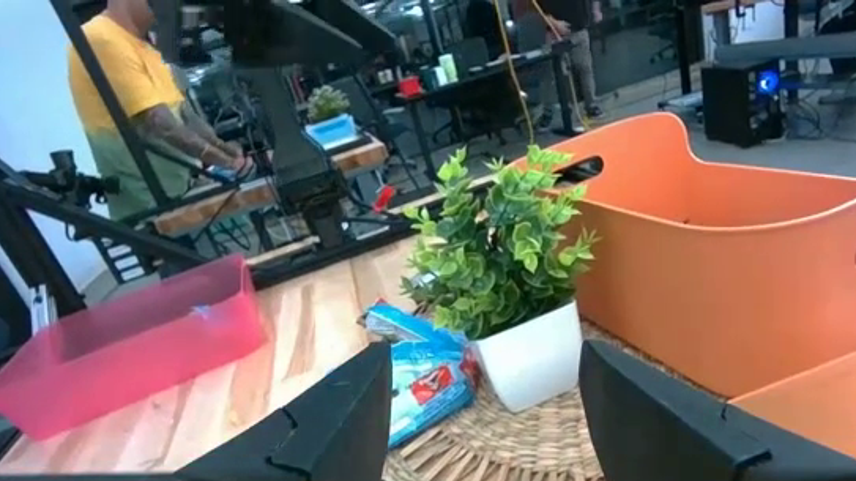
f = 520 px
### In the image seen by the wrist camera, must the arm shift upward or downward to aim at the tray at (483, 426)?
Head down to aim at the tray at (483, 426).

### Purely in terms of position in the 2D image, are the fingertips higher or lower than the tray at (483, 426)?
The fingertips are higher in the 2D image.

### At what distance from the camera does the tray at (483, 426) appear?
I'd say 34.1 centimetres.

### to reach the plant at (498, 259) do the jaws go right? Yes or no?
Yes

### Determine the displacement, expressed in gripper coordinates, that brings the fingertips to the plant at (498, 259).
It's 1.7 centimetres to the right, 3.4 centimetres down and 18.0 centimetres forward in the gripper's frame.

